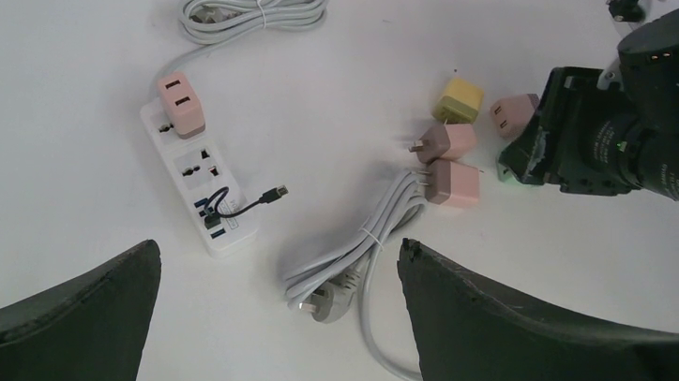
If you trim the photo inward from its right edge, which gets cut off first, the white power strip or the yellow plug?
The yellow plug.
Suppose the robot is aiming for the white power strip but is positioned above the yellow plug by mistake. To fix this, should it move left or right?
Left.
